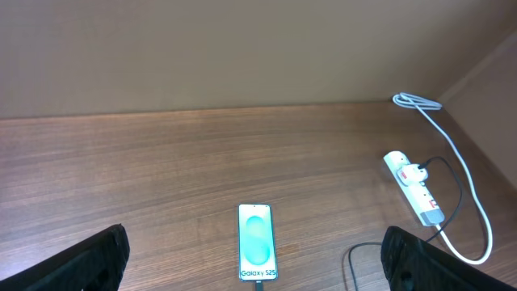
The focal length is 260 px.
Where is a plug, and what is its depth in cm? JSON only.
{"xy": [412, 175], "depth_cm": 64.6}
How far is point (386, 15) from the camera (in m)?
0.589
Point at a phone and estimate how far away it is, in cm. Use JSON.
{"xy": [257, 251], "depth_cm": 49.6}
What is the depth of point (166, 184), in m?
0.533
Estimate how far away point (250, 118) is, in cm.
69.3
